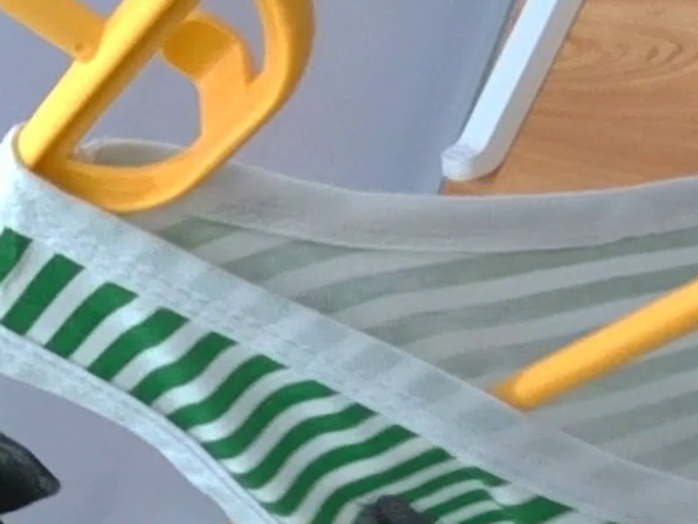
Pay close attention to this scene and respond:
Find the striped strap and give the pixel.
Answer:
(624, 444)

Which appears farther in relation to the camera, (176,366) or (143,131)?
(143,131)

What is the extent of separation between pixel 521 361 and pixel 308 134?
66.8 cm

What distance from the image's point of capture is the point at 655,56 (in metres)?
0.71

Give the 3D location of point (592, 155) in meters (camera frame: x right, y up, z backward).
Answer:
(0.143, 0.062, -0.727)

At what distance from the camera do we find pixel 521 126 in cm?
78.8

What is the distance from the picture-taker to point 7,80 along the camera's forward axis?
28.56 inches

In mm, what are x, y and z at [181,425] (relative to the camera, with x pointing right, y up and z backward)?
(-30, -30, -200)

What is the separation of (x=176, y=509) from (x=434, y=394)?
702 millimetres

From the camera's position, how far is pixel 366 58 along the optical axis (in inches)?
34.18

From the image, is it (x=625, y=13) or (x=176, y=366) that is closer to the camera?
(x=176, y=366)

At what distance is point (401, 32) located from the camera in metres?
0.88

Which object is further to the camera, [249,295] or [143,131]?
[143,131]

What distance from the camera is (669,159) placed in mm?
680

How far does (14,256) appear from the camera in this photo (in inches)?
7.19

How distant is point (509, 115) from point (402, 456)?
59.8cm

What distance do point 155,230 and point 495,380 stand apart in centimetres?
6.4

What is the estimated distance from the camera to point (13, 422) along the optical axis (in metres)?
0.77
